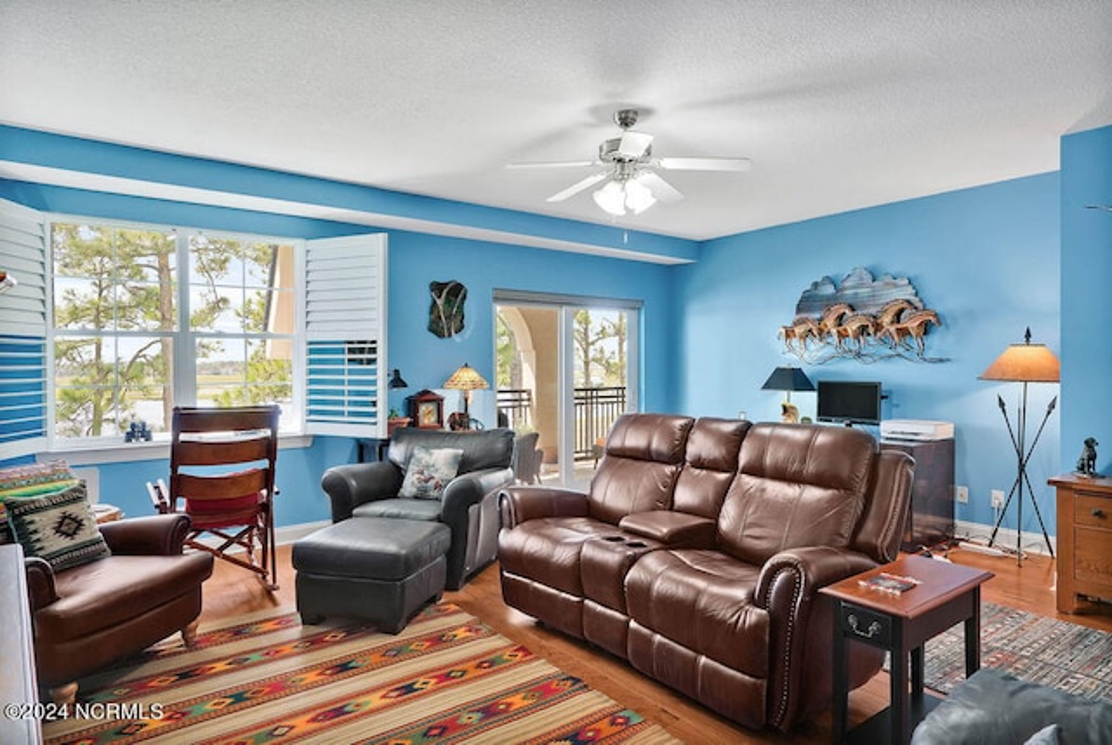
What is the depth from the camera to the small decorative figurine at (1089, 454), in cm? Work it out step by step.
Edges: (1089, 437), (1087, 476)
True size across the view ≈ 20.3 cm
Apparent size = √((1089 − 1087)² + (476 − 437)²) = 39 px
Focal length ≈ 650 px
Depth = focal length × true size ÷ apparent size = 650 × 20.3 ÷ 39 = 338.3 cm
